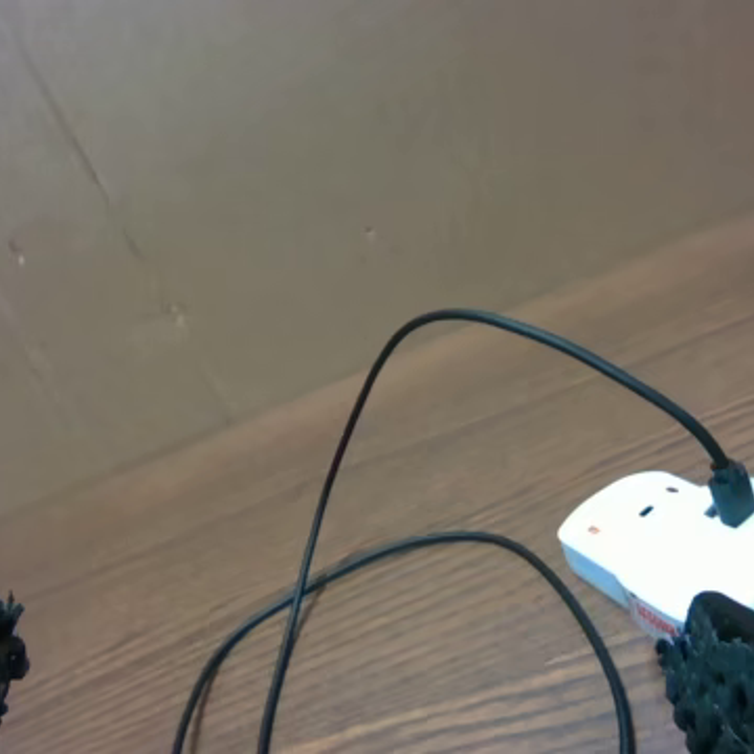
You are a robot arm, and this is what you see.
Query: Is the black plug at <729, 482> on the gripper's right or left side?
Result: right
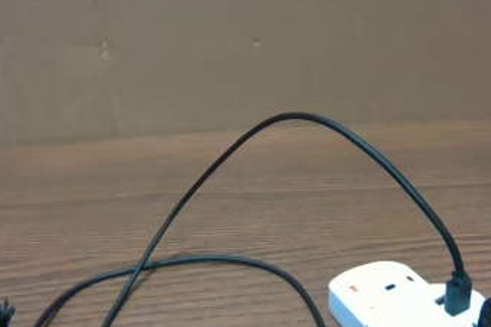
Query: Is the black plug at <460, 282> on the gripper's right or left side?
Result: right
